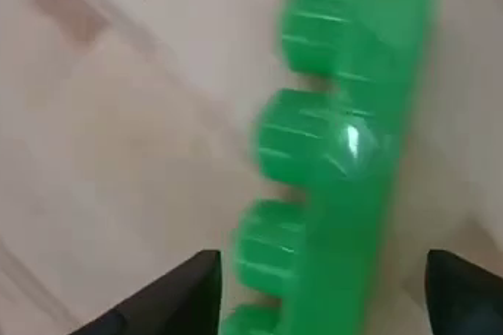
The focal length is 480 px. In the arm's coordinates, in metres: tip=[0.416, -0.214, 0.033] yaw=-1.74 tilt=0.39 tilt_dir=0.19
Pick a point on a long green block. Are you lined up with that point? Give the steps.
Long green block: pixel (342, 187)
Where the gripper would land: (330, 271)
Offset right in the image ≈ 0.003 m
Offset up in the image ≈ 0.020 m
Image right, in the arm's axes = (cos(yaw), sin(yaw)) = (cos(-1.74), sin(-1.74)) = (-0.168, -0.986)
Image up, in the arm's axes = (-sin(yaw), cos(yaw)) = (0.986, -0.168)
Move = offset right * image right + offset up * image up = 0.003 * (-0.168, -0.986) + 0.020 * (0.986, -0.168) = (0.019, -0.006) m
New position = tip + move = (0.416, -0.214) + (0.019, -0.006) = (0.435, -0.220) m
Length of the move = sqrt(0.019^2 + (-0.006)^2) = 0.01992 m
Lined up (within 0.02 m)? 0.01992 < 0.02, so yes
